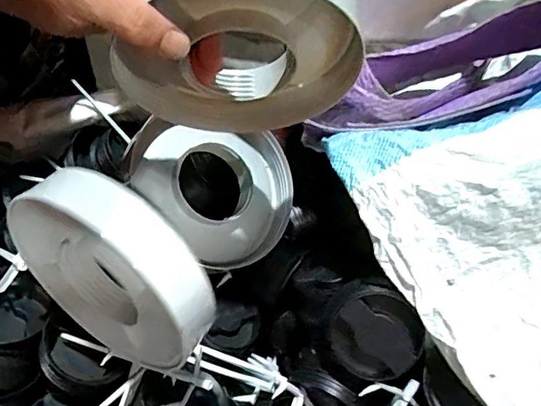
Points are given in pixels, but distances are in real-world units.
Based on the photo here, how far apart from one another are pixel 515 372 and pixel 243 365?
0.207 m

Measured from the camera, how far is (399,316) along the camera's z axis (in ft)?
1.180

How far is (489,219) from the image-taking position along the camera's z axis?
13.25 inches

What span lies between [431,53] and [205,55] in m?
0.224

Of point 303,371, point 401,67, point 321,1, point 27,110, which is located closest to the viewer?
point 321,1

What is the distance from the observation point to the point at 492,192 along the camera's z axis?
0.329 m

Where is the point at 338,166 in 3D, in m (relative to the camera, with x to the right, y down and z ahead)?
(0.052, -0.028, 0.371)

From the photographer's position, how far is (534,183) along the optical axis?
322mm

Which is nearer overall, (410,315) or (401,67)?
(410,315)

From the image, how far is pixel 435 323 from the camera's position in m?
0.347

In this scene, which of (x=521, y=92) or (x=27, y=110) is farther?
(x=27, y=110)

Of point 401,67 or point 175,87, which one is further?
point 401,67

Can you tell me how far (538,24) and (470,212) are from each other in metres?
0.179

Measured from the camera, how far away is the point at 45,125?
495 mm

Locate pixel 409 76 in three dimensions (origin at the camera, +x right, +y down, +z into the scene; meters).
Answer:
(0.133, -0.121, 0.465)

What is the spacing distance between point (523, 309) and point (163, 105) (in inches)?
11.58

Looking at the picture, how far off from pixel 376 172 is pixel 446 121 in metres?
0.074

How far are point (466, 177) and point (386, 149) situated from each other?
58 millimetres

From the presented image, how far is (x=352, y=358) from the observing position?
371 mm

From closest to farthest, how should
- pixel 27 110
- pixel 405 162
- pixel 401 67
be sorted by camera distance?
pixel 405 162, pixel 401 67, pixel 27 110

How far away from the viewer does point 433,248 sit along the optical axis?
0.356 metres

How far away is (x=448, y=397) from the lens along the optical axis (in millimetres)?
365

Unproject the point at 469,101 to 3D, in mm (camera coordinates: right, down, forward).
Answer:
(160, -82, 391)
